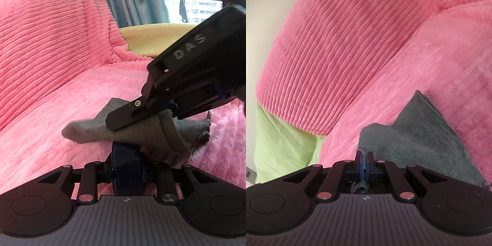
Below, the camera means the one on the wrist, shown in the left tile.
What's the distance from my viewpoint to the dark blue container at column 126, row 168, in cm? ~10.1 centimetres
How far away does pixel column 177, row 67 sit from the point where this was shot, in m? ~0.069 metres
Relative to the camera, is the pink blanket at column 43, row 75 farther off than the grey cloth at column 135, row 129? yep
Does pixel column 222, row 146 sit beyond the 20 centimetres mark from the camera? nope
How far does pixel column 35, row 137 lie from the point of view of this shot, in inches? ~9.5 inches
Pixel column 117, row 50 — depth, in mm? ~499 millimetres
